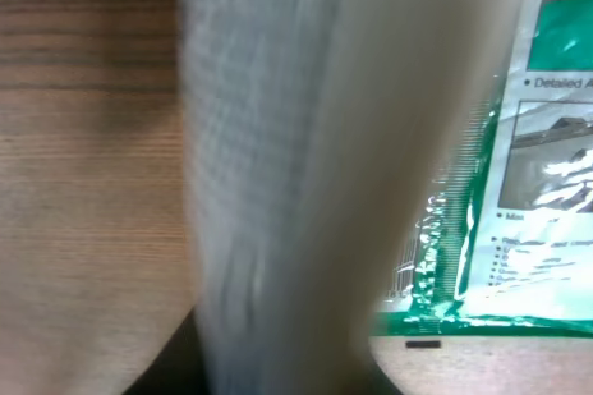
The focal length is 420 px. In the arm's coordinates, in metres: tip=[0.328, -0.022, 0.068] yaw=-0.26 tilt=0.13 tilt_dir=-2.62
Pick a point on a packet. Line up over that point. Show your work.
Packet: at (543, 216)
Where the gripper would land: (276, 181)
Gap right in the picture ≈ 0.094 m
Gap up in the picture ≈ -0.009 m
Picture right, in the arm's axes = (cos(yaw), sin(yaw)) = (cos(-0.26), sin(-0.26)) = (0.966, -0.257)
Picture up, in the arm's axes = (-sin(yaw), cos(yaw)) = (0.257, 0.966)
Move = gap right × picture right + gap up × picture up = 0.094 × (0.966, -0.257) + (-0.009) × (0.257, 0.966) = (0.088, -0.033) m
Goal = tip + move = (0.328, -0.022) + (0.088, -0.033) = (0.416, -0.055) m
Distance to move = √(0.088² + (-0.033)²) = 0.094 m
Lined up already (within 0.02 m)? 0.094 ≥ 0.02, so no
